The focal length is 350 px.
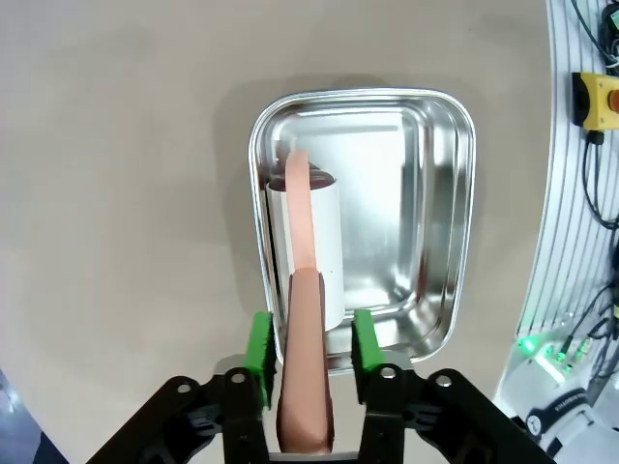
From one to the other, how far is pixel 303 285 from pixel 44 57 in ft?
0.812

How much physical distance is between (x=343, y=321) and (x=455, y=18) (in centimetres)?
24.7

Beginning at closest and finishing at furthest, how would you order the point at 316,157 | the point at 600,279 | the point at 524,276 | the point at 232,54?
the point at 232,54 → the point at 316,157 → the point at 524,276 → the point at 600,279

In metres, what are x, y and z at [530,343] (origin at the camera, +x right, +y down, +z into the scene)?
(0.397, 0.190, 0.520)

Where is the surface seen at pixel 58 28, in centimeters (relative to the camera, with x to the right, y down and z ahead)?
(-18.2, -15.2, 17.4)

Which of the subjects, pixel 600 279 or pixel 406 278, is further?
pixel 600 279

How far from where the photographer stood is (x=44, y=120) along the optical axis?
7.82 inches

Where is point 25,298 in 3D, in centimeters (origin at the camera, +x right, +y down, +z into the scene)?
(-26.7, 5.7, 25.0)

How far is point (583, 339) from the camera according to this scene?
1.570 ft

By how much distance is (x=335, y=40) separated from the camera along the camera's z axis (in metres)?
0.205

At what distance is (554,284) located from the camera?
486 millimetres

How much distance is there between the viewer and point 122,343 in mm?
278

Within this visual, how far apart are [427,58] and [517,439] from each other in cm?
23.1

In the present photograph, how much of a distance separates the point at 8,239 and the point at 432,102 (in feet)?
1.146

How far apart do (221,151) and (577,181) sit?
50.9cm

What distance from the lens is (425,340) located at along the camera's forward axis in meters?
0.245

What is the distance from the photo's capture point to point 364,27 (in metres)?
0.203

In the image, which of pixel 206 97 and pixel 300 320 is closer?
pixel 300 320

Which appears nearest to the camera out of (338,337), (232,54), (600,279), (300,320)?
(300,320)

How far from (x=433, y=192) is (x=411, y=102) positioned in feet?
0.213

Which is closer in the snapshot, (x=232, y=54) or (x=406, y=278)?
(x=232, y=54)

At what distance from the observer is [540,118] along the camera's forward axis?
236 mm

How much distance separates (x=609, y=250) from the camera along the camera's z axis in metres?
0.477
